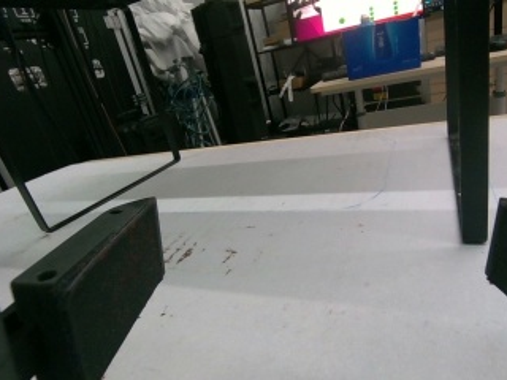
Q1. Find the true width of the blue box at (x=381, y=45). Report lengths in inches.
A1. 5.9 in

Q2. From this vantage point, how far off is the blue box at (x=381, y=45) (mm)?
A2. 1141 mm

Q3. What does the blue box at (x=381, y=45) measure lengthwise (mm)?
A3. 244 mm

